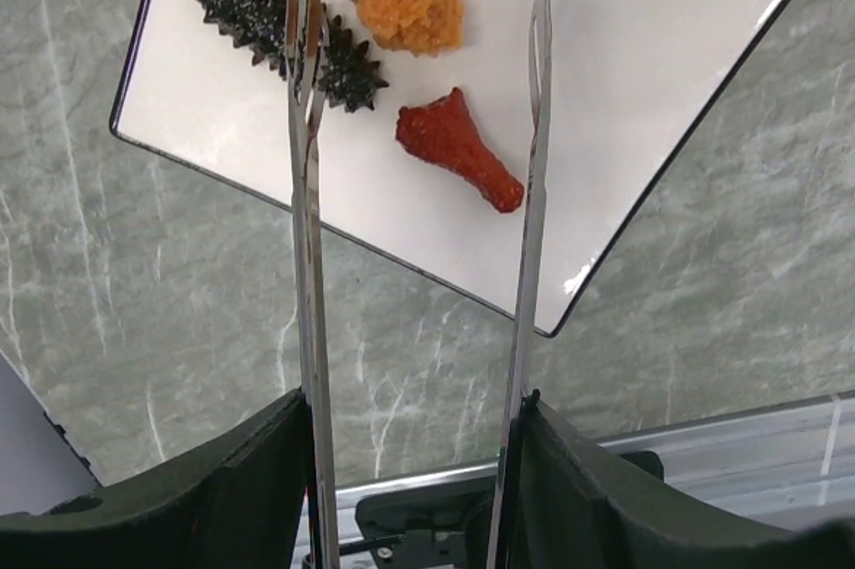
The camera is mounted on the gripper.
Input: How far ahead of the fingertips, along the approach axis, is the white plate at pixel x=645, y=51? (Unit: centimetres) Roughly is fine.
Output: about 15 cm
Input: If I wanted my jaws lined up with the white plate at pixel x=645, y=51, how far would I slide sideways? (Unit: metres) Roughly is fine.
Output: 0.09 m to the right
